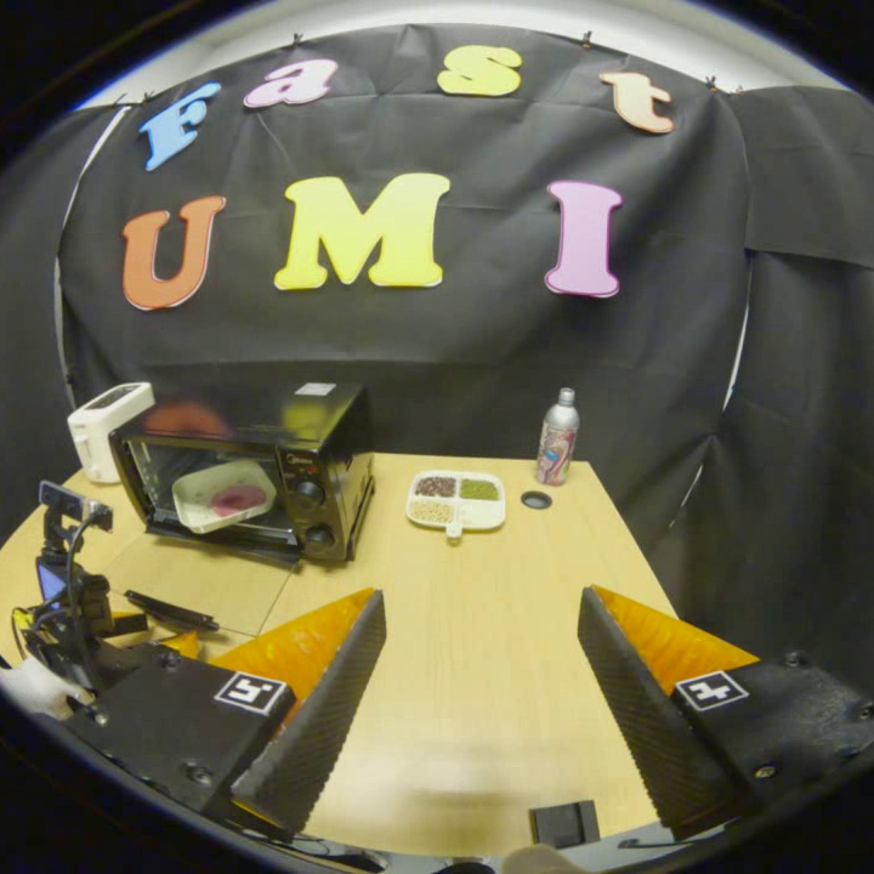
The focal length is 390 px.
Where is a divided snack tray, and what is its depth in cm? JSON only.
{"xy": [437, 511], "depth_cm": 58.5}
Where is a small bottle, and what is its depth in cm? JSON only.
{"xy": [561, 423], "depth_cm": 64.5}
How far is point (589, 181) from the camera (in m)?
0.604
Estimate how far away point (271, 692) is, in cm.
6.3
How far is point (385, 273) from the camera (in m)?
0.682
